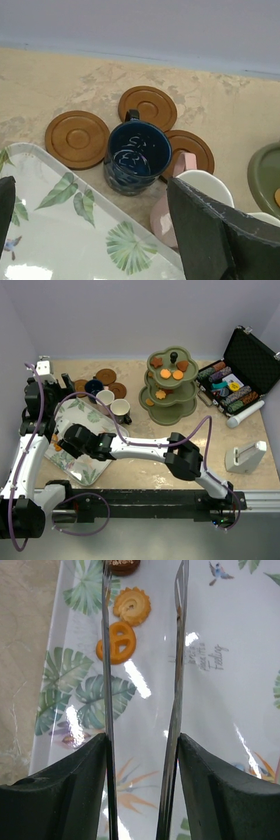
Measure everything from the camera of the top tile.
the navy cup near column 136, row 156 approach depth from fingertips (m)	0.185
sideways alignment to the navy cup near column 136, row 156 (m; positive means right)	+0.060
